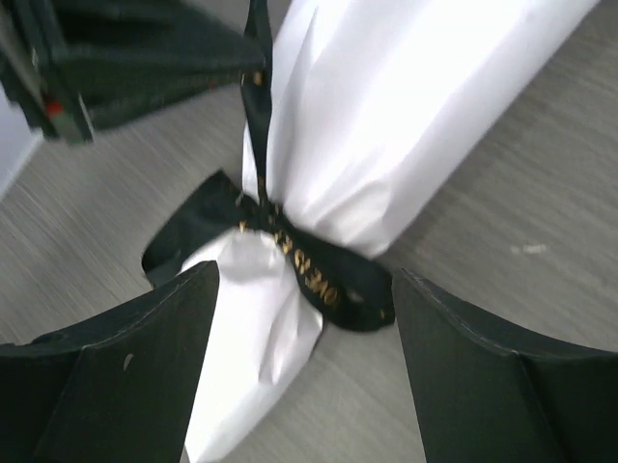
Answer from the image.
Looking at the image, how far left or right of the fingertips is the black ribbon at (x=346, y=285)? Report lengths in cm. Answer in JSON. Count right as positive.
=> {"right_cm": 2.5}
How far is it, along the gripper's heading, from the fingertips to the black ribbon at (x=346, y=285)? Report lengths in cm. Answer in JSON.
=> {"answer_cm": 4.3}
